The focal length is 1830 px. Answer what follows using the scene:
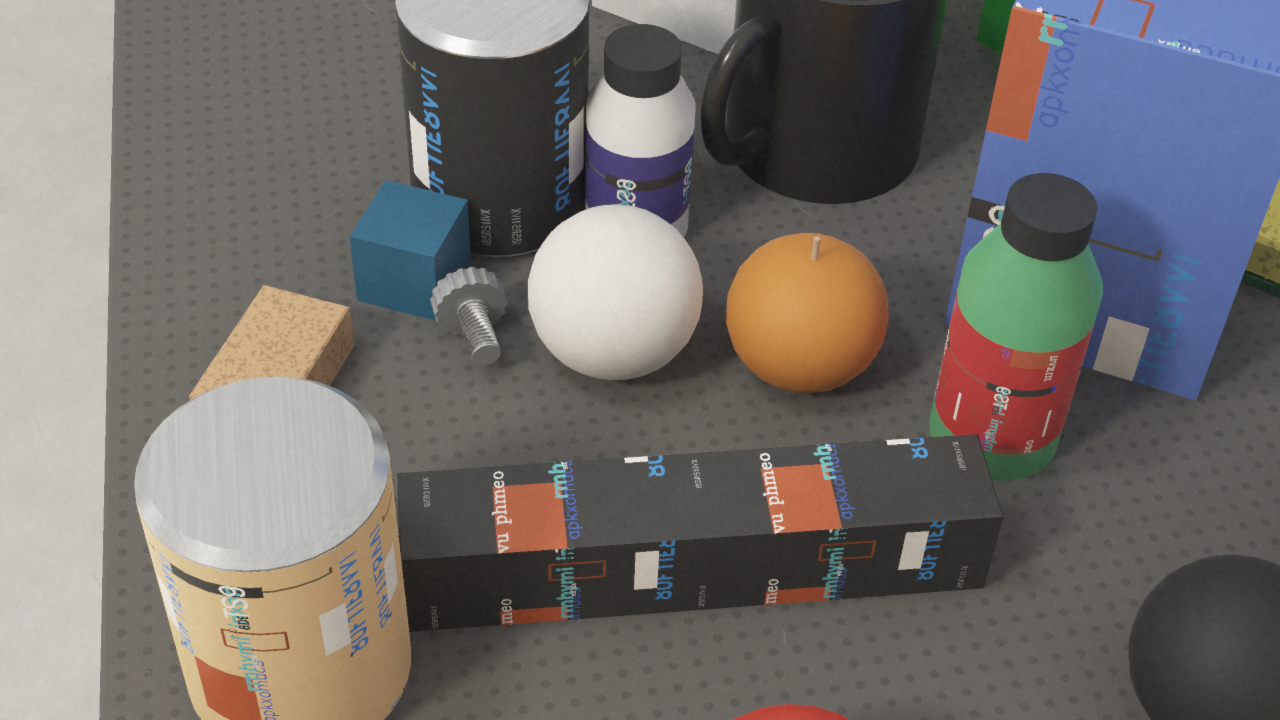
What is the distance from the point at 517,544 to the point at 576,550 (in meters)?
0.020

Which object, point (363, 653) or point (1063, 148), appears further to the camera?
point (1063, 148)

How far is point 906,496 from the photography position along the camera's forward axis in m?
0.620

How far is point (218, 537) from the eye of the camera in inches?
20.29

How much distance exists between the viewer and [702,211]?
2.553 feet

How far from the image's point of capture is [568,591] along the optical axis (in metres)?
0.619

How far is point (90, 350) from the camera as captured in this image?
177.3cm

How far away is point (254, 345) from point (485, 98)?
0.127m

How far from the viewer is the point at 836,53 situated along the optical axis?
0.726 m

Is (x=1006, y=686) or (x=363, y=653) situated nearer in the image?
(x=363, y=653)

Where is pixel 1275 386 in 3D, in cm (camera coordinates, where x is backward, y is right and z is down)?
(-71.8, 24.9, 1.0)

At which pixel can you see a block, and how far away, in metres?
[408, 247], 0.707 metres

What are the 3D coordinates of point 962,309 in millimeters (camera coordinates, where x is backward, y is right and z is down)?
(-641, 113, -18)

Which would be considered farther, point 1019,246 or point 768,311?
point 768,311

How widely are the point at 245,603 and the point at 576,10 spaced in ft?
0.909

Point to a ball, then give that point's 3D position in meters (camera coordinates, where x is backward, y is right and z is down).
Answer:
(615, 292), at (-0.662, -0.009, -0.024)

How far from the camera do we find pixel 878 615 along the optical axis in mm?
637

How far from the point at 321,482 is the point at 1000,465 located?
0.879 ft

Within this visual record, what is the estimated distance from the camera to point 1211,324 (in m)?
0.682
